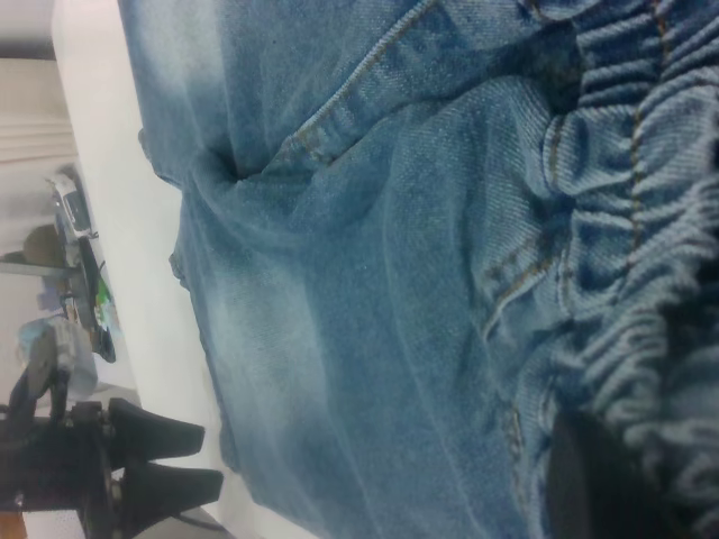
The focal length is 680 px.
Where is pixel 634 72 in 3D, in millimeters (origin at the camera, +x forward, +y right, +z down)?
(136, 55, -40)

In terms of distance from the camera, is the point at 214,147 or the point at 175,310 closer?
the point at 214,147

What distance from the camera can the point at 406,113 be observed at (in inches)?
8.27

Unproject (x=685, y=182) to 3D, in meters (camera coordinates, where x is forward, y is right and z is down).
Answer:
(0.126, 0.061, -0.017)

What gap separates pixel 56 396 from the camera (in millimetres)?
435

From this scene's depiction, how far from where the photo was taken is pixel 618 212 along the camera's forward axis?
139mm

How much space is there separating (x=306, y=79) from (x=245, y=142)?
0.259 feet

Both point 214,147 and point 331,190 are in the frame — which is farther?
point 214,147

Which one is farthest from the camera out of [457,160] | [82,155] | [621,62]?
[82,155]

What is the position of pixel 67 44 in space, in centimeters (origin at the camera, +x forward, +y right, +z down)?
(84.7, -35.0, -28.5)

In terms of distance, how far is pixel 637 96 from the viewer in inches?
5.31

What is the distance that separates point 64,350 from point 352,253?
244mm

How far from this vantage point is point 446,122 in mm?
181

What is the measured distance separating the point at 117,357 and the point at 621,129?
187.0 centimetres

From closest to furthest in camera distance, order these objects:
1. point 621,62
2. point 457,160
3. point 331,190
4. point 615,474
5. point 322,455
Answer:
1. point 615,474
2. point 621,62
3. point 457,160
4. point 331,190
5. point 322,455

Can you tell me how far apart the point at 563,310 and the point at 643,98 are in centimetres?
4.8

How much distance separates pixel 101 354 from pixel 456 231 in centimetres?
207.5

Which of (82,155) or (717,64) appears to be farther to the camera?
(82,155)

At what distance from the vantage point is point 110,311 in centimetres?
177.2

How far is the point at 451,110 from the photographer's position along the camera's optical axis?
7.12 inches

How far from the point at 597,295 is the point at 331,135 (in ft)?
0.46

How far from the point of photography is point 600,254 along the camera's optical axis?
0.14 meters

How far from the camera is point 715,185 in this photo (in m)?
0.12
